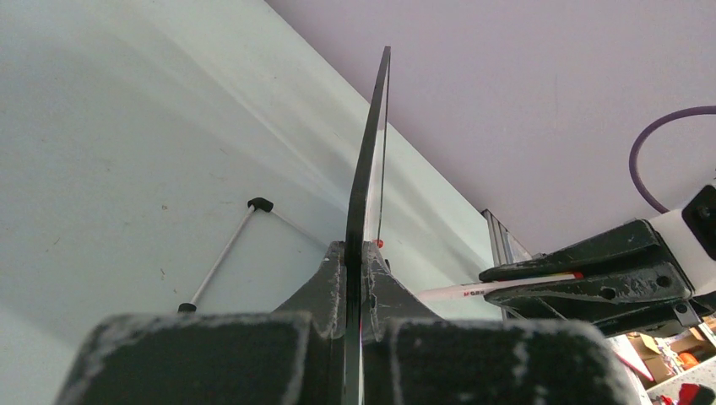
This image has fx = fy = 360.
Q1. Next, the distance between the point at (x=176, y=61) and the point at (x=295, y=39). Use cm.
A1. 37.2

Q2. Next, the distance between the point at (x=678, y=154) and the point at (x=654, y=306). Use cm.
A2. 68.5

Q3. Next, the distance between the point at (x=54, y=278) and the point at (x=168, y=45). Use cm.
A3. 31.7

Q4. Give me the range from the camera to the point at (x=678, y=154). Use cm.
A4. 74.2

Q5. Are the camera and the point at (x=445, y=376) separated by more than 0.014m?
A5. yep

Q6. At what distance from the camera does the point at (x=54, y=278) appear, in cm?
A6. 20.5

